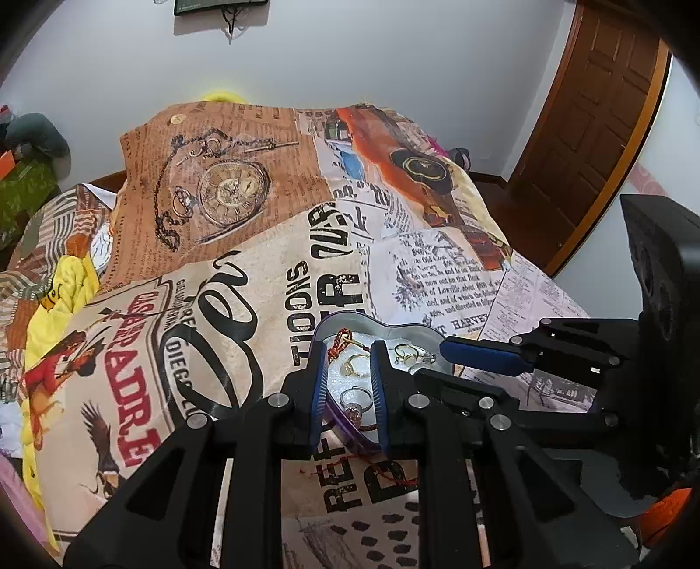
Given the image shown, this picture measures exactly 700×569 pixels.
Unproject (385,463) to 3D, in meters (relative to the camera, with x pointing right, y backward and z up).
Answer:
(0.023, -0.143, -0.116)

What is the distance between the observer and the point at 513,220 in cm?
161.1

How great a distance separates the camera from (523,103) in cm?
133.9

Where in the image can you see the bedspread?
(175, 306)

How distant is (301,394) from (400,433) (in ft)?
0.117

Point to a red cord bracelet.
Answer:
(410, 482)

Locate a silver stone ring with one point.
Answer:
(356, 400)

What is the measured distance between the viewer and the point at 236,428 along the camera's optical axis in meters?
0.069

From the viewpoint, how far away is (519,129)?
1536 mm

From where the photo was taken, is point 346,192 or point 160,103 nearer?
point 346,192

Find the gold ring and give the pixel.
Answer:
(359, 364)

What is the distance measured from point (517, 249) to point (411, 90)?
1.115 m

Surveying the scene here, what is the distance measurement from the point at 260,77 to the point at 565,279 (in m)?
1.723

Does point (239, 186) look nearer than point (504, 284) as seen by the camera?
No

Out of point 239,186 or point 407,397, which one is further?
point 239,186

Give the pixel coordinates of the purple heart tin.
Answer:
[346,430]

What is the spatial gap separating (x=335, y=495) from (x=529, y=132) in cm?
231.9

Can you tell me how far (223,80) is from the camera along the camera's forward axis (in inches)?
33.64

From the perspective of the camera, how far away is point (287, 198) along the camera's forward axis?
398 mm

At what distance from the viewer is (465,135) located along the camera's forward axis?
1.506m

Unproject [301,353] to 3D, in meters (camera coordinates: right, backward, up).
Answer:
(-0.037, -0.197, -0.054)

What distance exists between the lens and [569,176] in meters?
1.284
